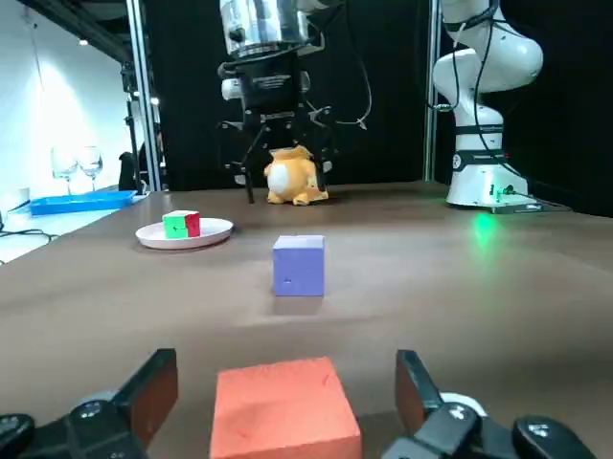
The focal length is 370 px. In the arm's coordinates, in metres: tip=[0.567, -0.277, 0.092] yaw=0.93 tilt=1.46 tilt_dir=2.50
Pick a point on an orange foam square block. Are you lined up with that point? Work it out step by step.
Orange foam square block: pixel (285, 410)
Spot straight below the gripper: (292, 417)
Gap right in the image: about -0.004 m
Gap up in the image: about 0.005 m
Image right, in the arm's axes = (cos(yaw), sin(yaw)) = (cos(0.93), sin(0.93)) = (0.598, 0.802)
Image up, in the arm's axes = (-sin(yaw), cos(yaw)) = (-0.802, 0.598)
Move = gap right * image right + gap up * image up = -0.004 * (0.598, 0.802) + 0.005 * (-0.802, 0.598) = (-0.006, 0.000) m
Goal = tip + move = (0.567, -0.277) + (-0.006, 0.000) = (0.561, -0.277) m
Distance to move = sqrt((-0.006)^2 + 0.000^2) = 0.006 m
Lined up (within 0.02 m)? 0.006 < 0.02, so yes
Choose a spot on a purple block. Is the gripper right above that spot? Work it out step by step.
Purple block: pixel (297, 253)
Spot straight below the gripper: (292, 417)
Gap right in the image: about -0.009 m
Gap up in the image: about 0.274 m
Image right, in the arm's axes = (cos(yaw), sin(yaw)) = (cos(0.93), sin(0.93)) = (0.598, 0.802)
Image up, in the arm's axes = (-sin(yaw), cos(yaw)) = (-0.802, 0.598)
Move = gap right * image right + gap up * image up = -0.009 * (0.598, 0.802) + 0.274 * (-0.802, 0.598) = (-0.225, 0.157) m
Goal = tip + move = (0.567, -0.277) + (-0.225, 0.157) = (0.342, -0.120) m
Distance to move = sqrt((-0.225)^2 + 0.157^2) = 0.274 m
Lined up (within 0.02 m)? 0.274 >= 0.02, so no
